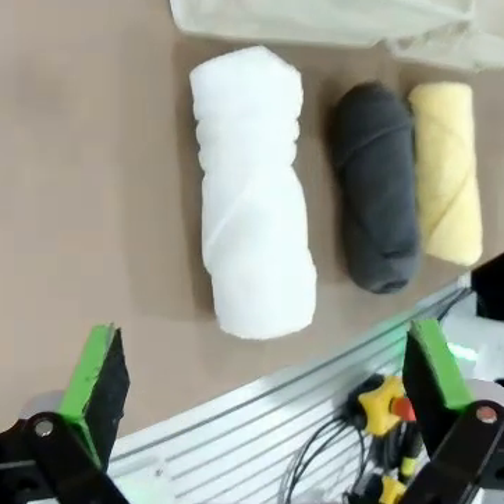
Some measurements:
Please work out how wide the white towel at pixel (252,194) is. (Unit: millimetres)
I'd say 76 millimetres.
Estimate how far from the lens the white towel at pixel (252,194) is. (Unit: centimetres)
About 35.6 centimetres.
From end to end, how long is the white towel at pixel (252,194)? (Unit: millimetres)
I'd say 212 millimetres.
